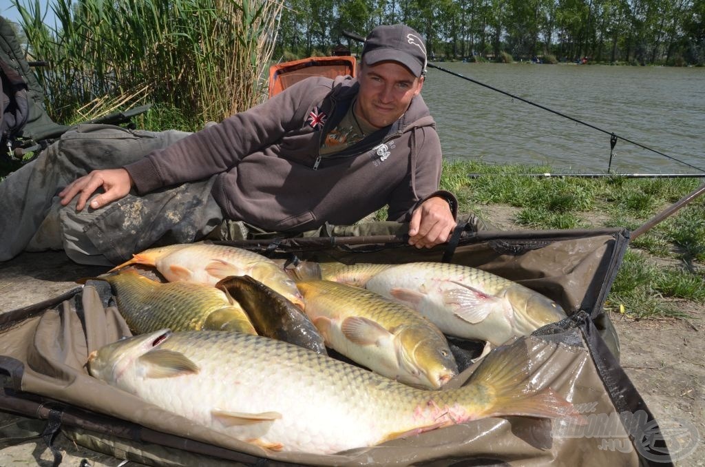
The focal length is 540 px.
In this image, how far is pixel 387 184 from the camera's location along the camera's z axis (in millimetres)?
2920

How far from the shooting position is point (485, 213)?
4453 mm

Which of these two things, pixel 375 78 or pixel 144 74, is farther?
pixel 144 74

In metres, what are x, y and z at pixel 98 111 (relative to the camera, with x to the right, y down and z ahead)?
(-2.67, -1.27, 5.66)

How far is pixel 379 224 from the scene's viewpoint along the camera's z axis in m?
2.84

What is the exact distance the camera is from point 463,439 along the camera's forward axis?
141 cm

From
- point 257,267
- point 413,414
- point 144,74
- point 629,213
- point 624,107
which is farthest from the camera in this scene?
point 624,107

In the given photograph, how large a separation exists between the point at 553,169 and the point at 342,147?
4.99 meters

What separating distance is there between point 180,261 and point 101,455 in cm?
95

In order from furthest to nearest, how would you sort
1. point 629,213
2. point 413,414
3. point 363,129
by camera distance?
point 629,213 > point 363,129 > point 413,414

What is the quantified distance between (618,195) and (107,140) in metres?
4.22

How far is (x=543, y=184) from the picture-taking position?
5.14 m

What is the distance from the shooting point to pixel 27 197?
9.37ft

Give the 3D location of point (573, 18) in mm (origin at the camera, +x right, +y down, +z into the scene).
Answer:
(26706, -26040, 65250)

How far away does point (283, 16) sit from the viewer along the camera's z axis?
7.02m

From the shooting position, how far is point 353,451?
1411mm

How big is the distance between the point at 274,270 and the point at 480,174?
378 cm

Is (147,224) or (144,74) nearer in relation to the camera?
(147,224)

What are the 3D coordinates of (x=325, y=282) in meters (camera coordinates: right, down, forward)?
(-0.12, 0.21, 2.32)

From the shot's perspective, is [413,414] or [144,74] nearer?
[413,414]

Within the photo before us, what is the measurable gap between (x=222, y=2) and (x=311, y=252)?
340 centimetres

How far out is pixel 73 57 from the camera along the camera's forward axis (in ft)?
18.4

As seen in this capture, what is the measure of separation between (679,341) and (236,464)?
218 centimetres
